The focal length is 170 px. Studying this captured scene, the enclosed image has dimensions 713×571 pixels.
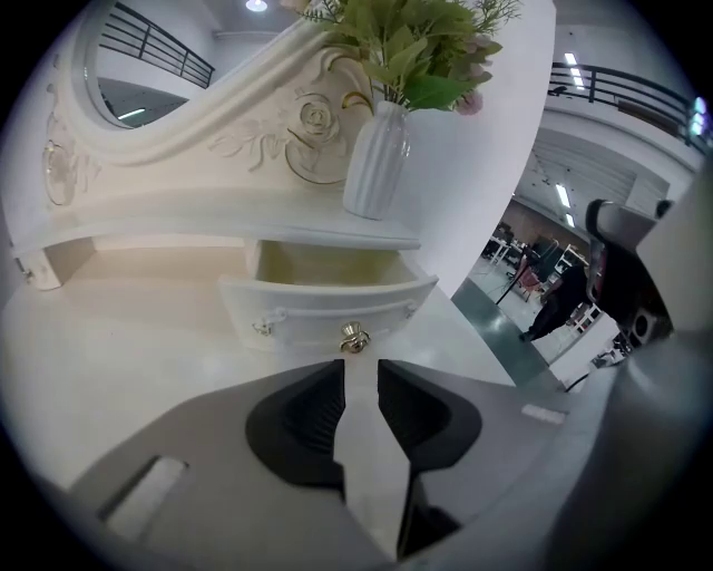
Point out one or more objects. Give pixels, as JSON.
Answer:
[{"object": "small white drawer", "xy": [329, 299]}]

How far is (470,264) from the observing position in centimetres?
57.4

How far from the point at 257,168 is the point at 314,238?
0.158 m

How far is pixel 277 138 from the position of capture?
15.8cm

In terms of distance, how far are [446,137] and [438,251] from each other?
0.283m

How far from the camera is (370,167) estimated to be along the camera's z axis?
0.152 meters

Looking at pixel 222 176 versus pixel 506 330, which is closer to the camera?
pixel 222 176

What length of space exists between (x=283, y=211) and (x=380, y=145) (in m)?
0.114

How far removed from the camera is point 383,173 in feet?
0.503

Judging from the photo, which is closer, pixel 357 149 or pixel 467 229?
pixel 357 149

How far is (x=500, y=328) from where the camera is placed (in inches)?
62.69

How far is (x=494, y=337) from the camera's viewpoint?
1.407m

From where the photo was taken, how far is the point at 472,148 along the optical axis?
0.267 metres

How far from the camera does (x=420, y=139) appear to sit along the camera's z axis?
23.5cm

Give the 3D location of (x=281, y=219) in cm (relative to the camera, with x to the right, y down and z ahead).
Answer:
(-6.4, -5.3, 12.8)

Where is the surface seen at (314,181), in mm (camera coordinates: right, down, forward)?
(-60, -139, 206)

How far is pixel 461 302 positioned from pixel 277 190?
1992 mm

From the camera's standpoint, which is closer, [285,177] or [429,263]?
[285,177]
